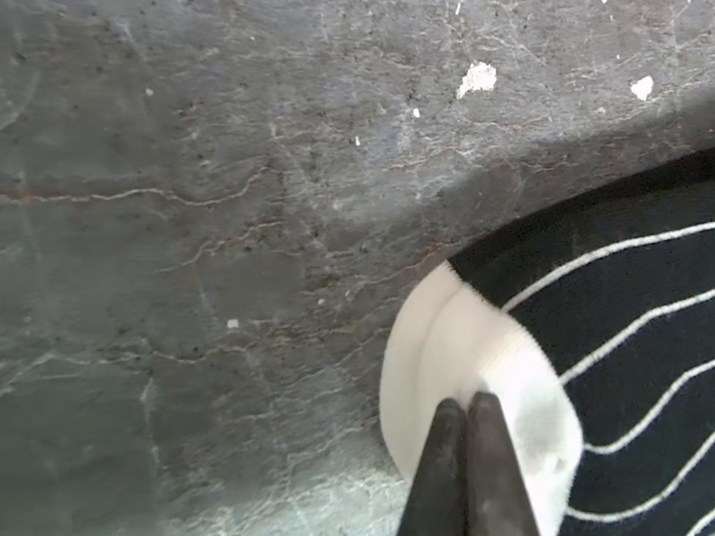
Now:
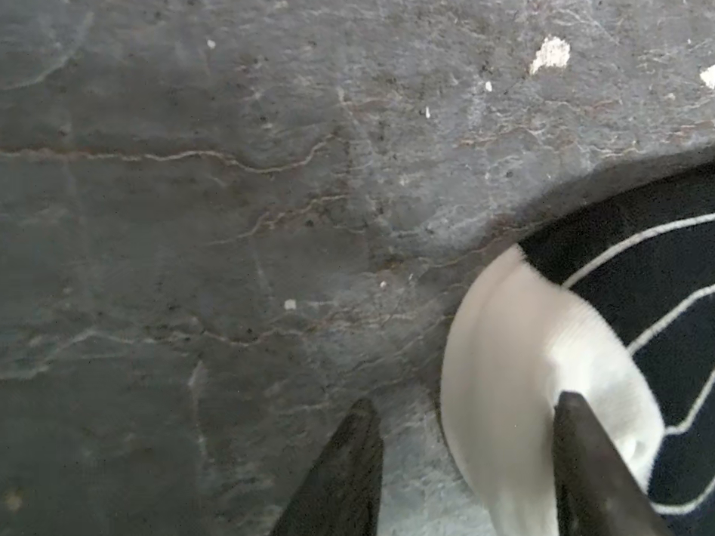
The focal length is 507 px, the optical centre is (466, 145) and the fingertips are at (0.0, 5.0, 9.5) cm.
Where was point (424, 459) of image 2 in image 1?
[368, 461]
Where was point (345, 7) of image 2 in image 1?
[274, 50]
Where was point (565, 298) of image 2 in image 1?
[503, 322]
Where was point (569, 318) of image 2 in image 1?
[506, 344]
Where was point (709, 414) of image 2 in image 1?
[657, 432]
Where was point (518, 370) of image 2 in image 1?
[455, 383]
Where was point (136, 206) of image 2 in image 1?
[86, 242]
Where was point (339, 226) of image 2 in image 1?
[276, 250]
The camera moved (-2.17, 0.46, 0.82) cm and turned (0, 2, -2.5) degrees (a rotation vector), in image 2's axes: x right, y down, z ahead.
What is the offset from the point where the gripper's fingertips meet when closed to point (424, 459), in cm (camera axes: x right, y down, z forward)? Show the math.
In image 1: (368, 461)
Lens distortion: small
Without the rotation = (368, 461) rotated by (0, -2, 2.5) degrees = (336, 458)
Parallax in x = 336 - 424 = -88 px
Pixels from centre = 336 - 466 = -130 px
Depth = (focal length · move right - pixels from centre · move ahead) / parallax = (507 · (-2.17) - (-130) · 0.82) / (-88) = (-1100.19 - (-106.6)) / (-88) = -993.59 / (-88) = 11.3 cm
Right of the camera ≈ -0.9 cm
Down from the camera ≈ 6.6 cm
From the fingertips = (right, down, depth) - fingertips = (-0.9, 6.6, 11.3) - (0.0, 5.0, 9.5) = (-0.9, 1.6, 1.8) cm
Would closing now pinch that exact spot? no
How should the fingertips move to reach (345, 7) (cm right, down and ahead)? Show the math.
In image 1: (274, 50)
Lens distortion: small
Without the rotation = (274, 50) rotated by (0, -2, 2.5) degrees = (258, 40)
Parallax in x = 258 - 345 = -87 px
Pixels from centre = 258 - 466 = -208 px
Depth = (focal length · move right - pixels from centre · move ahead) / parallax = (507 · (-2.17) - (-208) · 0.82) / (-87) = (-1100.19 - (-170.56)) / (-87) = -929.63 / (-87) = 10.7 cm
Right of the camera ≈ -2.6 cm
Down from the camera ≈ -2.7 cm
From the fingertips = (right, down, depth) - fingertips = (-2.6, -2.7, 10.7) - (0.0, 5.0, 9.5) = (-2.6, -7.7, 1.2) cm
Would closing now pinch that exact spot? no
